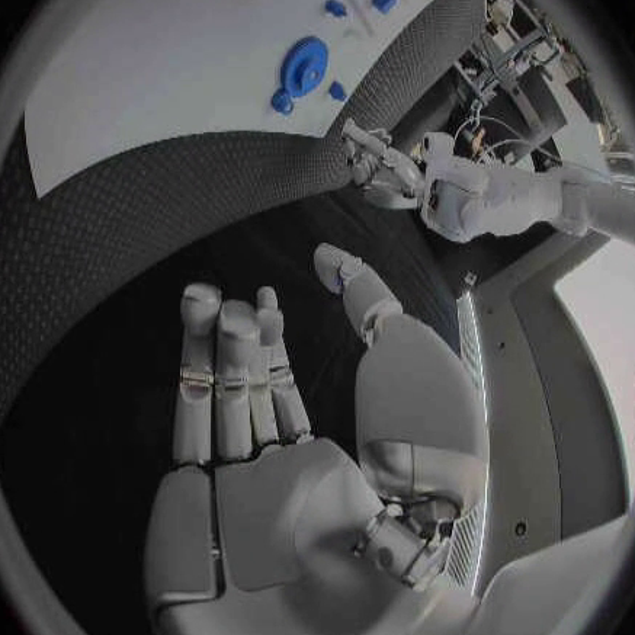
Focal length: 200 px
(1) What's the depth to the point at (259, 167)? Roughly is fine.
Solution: approx. 26 cm
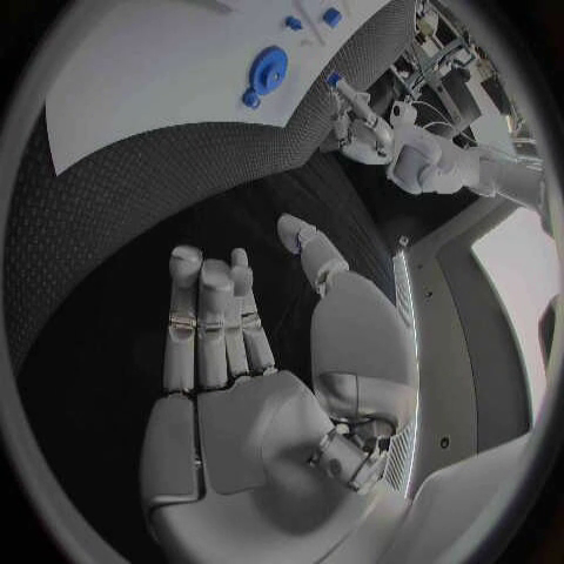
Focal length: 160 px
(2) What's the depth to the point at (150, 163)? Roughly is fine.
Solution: approx. 13 cm
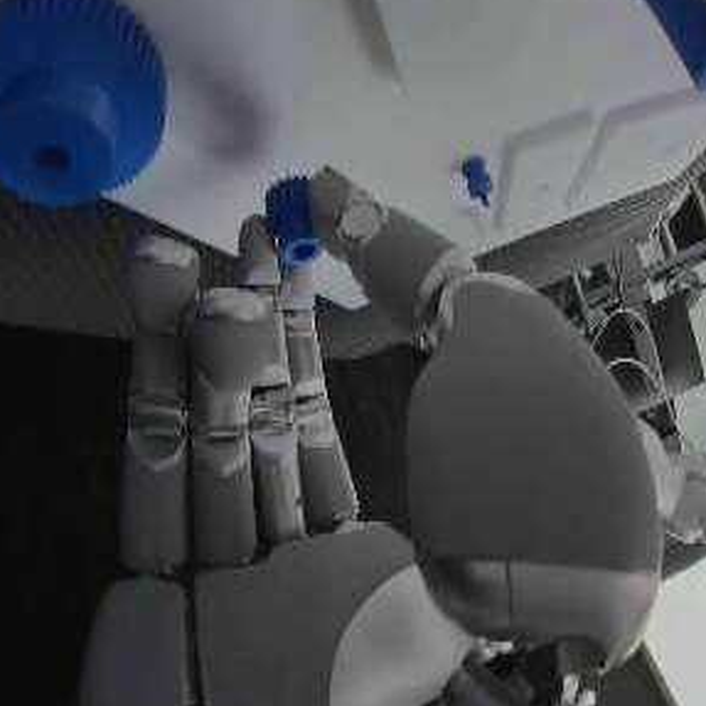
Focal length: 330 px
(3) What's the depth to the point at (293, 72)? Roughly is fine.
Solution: approx. 9 cm
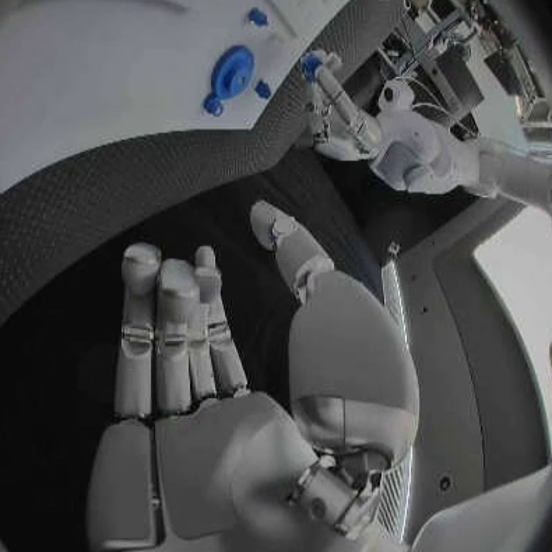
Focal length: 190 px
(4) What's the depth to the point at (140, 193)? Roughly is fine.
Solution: approx. 21 cm
